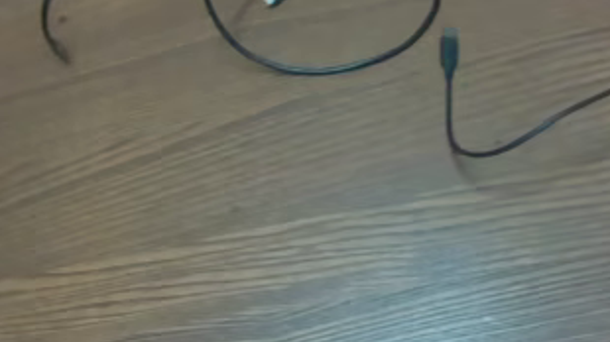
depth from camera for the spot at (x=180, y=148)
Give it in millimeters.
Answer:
It's roughly 570mm from the lens.
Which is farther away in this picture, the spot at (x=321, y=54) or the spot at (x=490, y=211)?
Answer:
The spot at (x=321, y=54) is further away.
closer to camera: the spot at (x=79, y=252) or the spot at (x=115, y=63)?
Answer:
Should be the spot at (x=79, y=252).
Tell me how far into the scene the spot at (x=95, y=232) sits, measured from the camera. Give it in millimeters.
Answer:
The depth is 541mm.
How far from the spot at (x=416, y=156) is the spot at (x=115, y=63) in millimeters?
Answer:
They're about 320mm apart.
